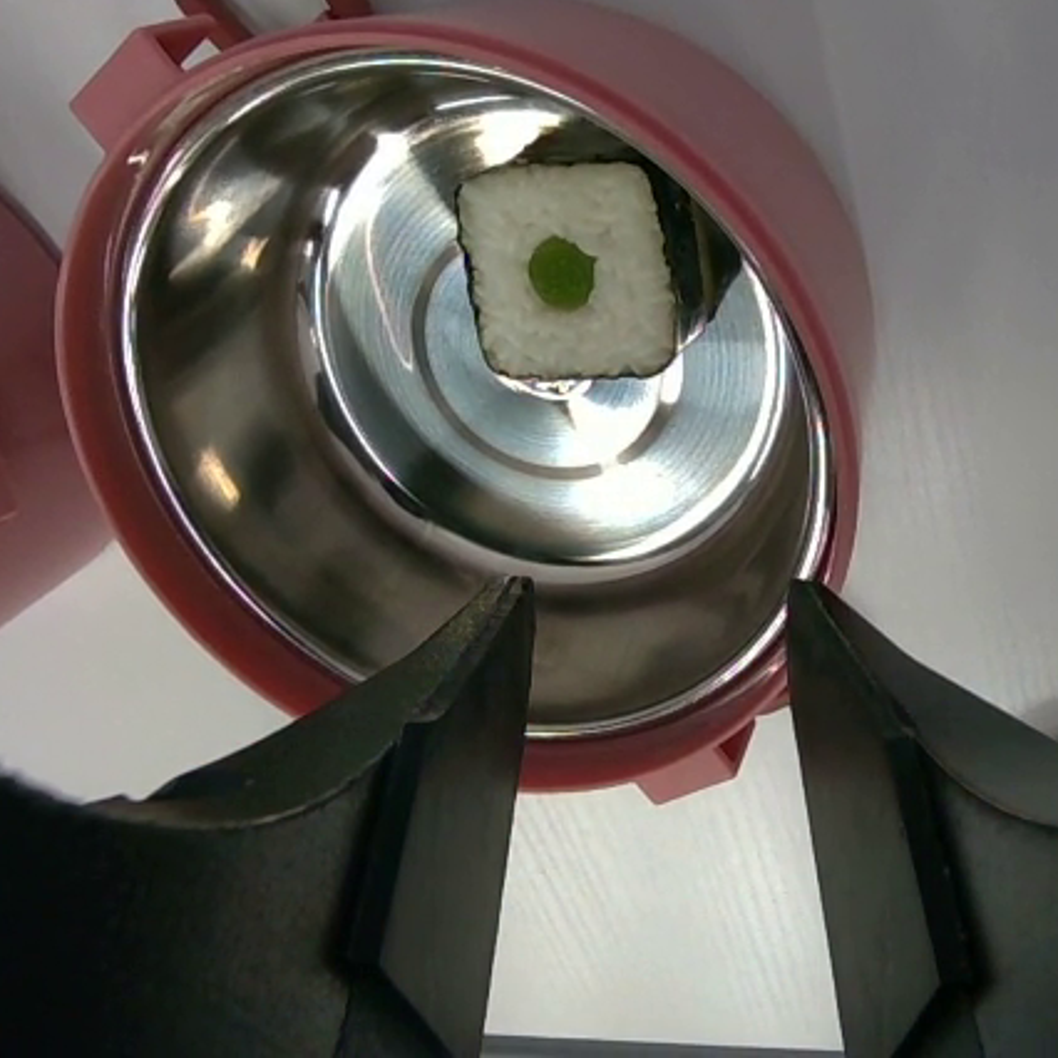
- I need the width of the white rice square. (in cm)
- 3.9 centimeters
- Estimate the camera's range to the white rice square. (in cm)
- 17.6 centimeters
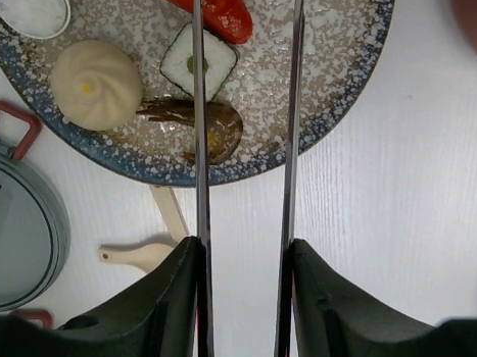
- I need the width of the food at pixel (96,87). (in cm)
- 5.7 centimeters
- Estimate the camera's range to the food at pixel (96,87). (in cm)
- 25.3 centimeters
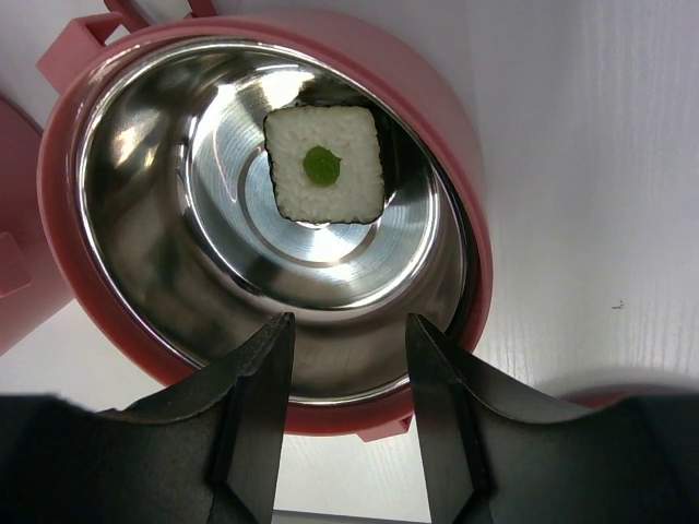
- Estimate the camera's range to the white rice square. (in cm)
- 13.9 centimeters
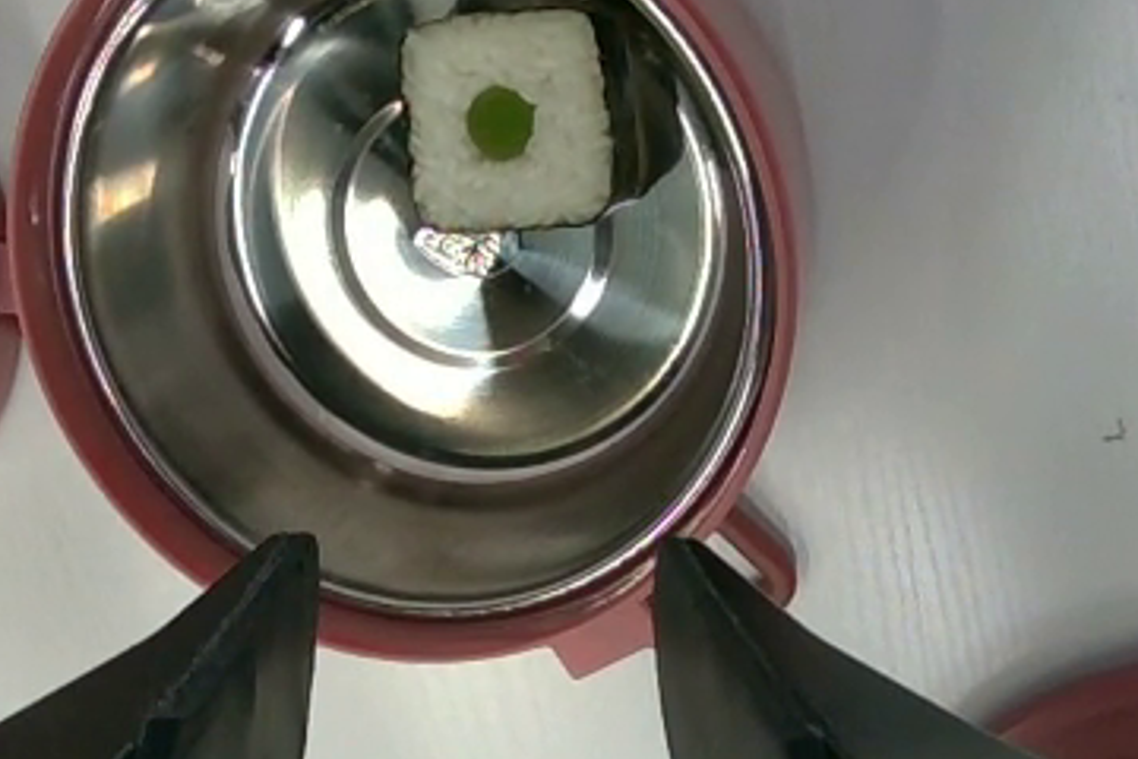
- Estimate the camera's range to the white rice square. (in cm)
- 23.0 centimeters
